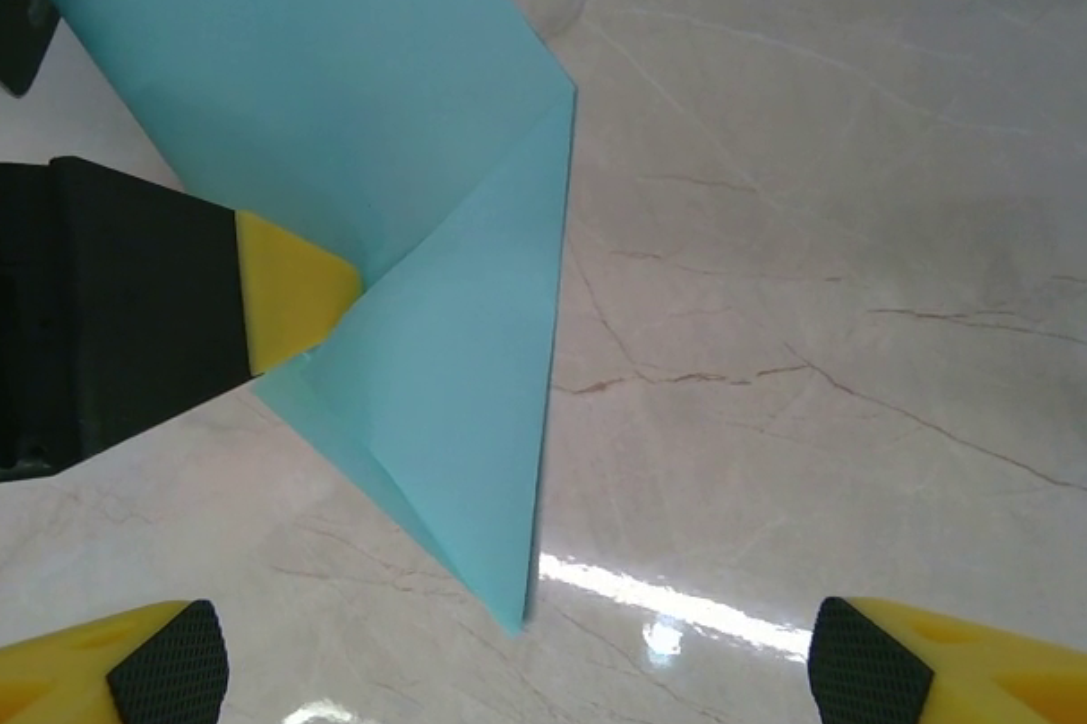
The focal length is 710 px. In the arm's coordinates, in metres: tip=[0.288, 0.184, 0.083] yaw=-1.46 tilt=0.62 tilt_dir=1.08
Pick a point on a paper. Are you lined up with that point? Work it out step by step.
Paper: pixel (353, 90)
Going straight down, the gripper lands at: (685, 491)
Gap right in the image ≈ -0.090 m
Gap up in the image ≈ 0.098 m
Image right, in the arm's axes = (cos(yaw), sin(yaw)) = (cos(-1.46), sin(-1.46)) = (0.111, -0.994)
Image up, in the arm's axes = (-sin(yaw), cos(yaw)) = (0.994, 0.111)
Move = gap right * image right + gap up * image up = -0.090 * (0.111, -0.994) + 0.098 * (0.994, 0.111) = (0.087, 0.100) m
Target = tip + move = (0.288, 0.184) + (0.087, 0.100) = (0.375, 0.284) m
Length of the move = sqrt(0.087^2 + 0.100^2) = 0.133 m
Lined up (within 0.02 m)? 0.133 >= 0.02, so no
